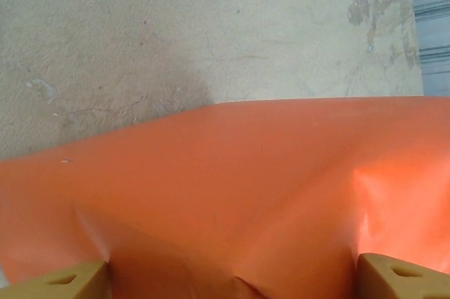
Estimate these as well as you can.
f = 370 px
Question: How far sideways must you move the gripper to be aligned with the paper seen at (287, 189)?
Answer: Best guess: 0.5 inches to the right.

